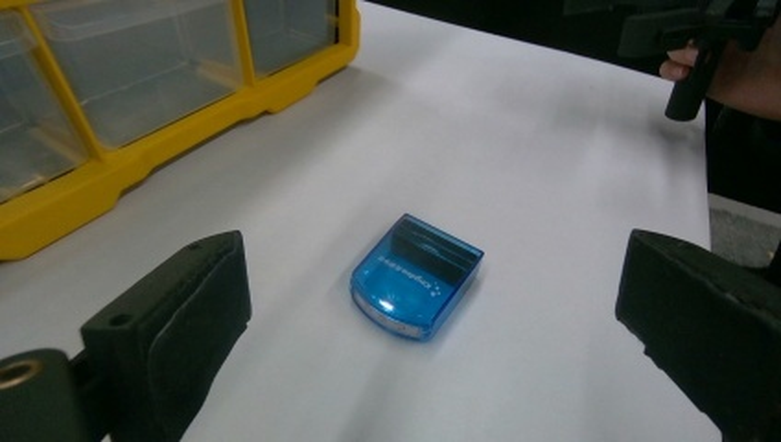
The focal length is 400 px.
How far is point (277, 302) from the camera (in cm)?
20.4
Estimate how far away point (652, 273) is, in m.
0.081
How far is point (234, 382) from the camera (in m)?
0.173
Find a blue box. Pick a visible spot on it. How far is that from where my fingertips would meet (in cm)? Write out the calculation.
Where the fingertips would meet: at (424, 247), depth ≈ 11.4 cm
Blue box: at (417, 277), depth ≈ 19.9 cm
Ahead = object depth - fingertip depth = 19.9 - 11.4 = 8.5 cm
Right of the fingertips ≈ 0.4 cm
Down from the fingertips ≈ 2.0 cm
Total distance = √(ahead² + right² + down²) = √(8.5² + 0.4² + 2.0²) = 8.7 cm
